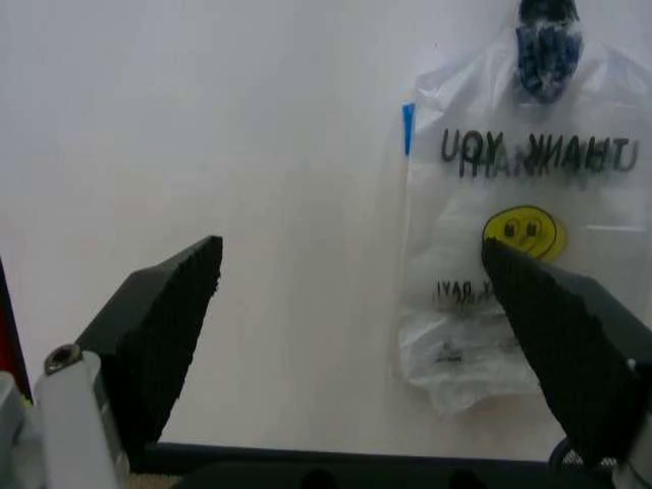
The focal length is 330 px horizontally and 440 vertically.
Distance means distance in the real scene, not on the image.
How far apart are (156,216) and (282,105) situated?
9.12 inches

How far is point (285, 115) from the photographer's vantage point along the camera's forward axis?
46.3 cm

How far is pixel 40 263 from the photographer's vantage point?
52.6 cm

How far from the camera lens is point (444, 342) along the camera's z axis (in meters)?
0.453

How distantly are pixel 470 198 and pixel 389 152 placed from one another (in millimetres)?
117

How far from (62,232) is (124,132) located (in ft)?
0.546

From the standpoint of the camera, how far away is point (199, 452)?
58.9cm

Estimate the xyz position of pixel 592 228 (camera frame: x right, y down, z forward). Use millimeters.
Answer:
(360, -18, 442)

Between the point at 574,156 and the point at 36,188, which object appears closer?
the point at 574,156

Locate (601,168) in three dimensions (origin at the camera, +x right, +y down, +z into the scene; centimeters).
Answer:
(35.7, -7.6, 42.4)

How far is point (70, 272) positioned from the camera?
52.7 cm

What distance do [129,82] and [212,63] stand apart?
0.396ft

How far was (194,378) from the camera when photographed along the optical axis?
55.7 centimetres

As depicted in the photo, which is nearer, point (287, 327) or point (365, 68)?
point (365, 68)

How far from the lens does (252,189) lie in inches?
19.19

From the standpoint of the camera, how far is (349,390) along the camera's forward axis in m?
0.556

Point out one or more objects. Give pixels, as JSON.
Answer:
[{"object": "garbage bag", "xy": [509, 234]}]
